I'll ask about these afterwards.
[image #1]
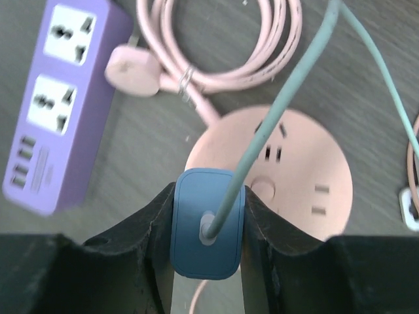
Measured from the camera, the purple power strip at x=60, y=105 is 19.6 cm away.
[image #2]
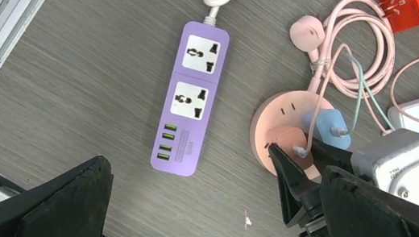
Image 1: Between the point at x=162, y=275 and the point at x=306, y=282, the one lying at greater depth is the point at x=162, y=275.
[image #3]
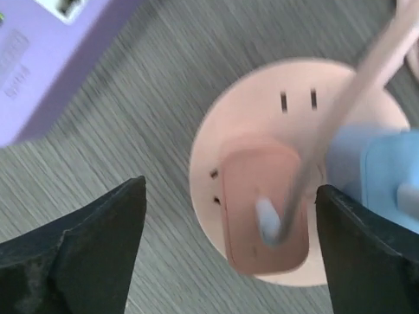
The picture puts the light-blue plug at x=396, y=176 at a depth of 11.2 cm.
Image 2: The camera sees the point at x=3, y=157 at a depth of 38.2 cm.
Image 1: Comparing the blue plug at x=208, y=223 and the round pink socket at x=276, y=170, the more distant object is the round pink socket.
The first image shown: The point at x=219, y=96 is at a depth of 20.1 cm.
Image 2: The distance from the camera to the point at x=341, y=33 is 40.6 cm.
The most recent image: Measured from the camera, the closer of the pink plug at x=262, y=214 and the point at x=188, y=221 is the pink plug at x=262, y=214.
